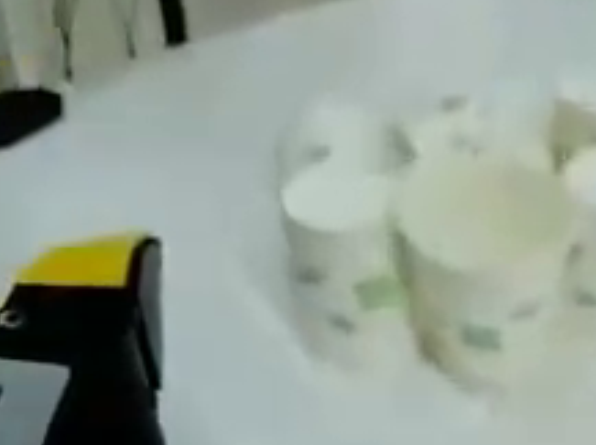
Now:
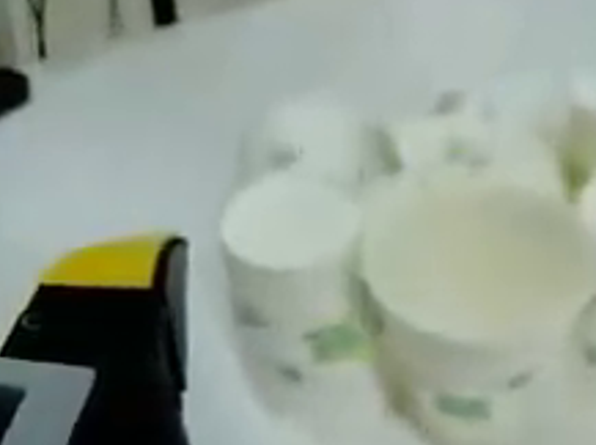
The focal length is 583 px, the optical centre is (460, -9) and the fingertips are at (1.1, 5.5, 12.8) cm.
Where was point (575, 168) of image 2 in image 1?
[560, 149]
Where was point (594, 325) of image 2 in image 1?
[579, 271]
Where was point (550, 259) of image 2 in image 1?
[543, 216]
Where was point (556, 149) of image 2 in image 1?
[545, 136]
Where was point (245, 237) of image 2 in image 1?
[303, 207]
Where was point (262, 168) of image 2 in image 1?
[299, 163]
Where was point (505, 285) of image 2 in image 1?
[510, 234]
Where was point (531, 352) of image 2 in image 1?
[532, 289]
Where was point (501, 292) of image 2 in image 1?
[507, 241]
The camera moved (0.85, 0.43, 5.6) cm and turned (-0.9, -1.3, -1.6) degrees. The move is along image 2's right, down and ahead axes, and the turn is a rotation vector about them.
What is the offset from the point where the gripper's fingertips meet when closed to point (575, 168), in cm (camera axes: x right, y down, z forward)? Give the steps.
Match in image 1: (560, 149)
Lens distortion: small
With the camera's turn undone = (560, 149) rotated by (0.9, 1.3, 1.6) degrees = (569, 143)
Shift in y = 143 - 168 = -25 px
Pixels from centre = 143 - (-9) = 152 px
Depth = (focal length * move down - pixels from centre * move ahead) / shift = (583 * 0.43 - 152 * 5.6) / (-25) = (250.69 - 851.2) / (-25) = -600.51 / (-25) = 24.0 cm
Right of the camera ≈ 4.9 cm
Down from the camera ≈ 7.7 cm
Offset = (right, down, depth) - fingertips = (4.9, 7.7, 24.0) - (1.1, 5.5, 12.8) = (3.8, 2.2, 11.2) cm
If I closed now, would that point be between the fingertips? no
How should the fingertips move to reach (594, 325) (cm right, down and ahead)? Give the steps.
Match in image 1: (579, 271)
Lens distortion: too large to triangulate
Depth by eye ≈ 17.7 cm
Right of the camera ≈ 4.7 cm
Down from the camera ≈ 11.8 cm
Offset = (right, down, depth) - fingertips = (4.7, 11.8, 17.7) - (1.1, 5.5, 12.8) = (3.6, 6.3, 4.9) cm
If I closed now, would that point be between the fingertips? no
